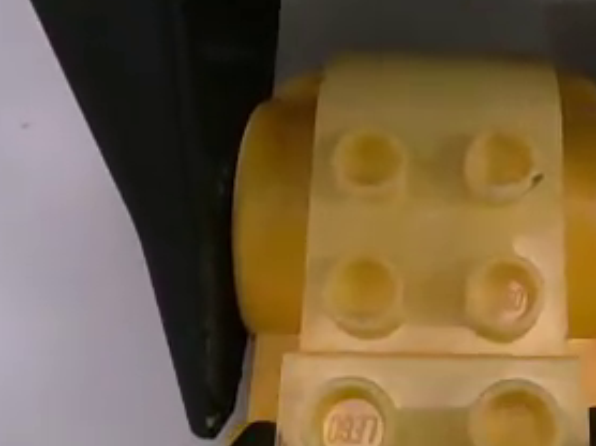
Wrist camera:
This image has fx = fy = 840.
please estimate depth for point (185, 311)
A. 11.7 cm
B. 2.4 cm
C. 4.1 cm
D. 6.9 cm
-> A
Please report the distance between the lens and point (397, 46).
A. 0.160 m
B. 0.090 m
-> A
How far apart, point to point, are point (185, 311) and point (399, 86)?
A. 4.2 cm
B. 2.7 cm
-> A
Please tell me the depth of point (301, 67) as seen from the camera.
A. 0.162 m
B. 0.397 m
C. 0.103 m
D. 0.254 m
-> A
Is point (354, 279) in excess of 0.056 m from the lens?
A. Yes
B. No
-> A
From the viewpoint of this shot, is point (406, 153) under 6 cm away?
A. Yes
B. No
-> B
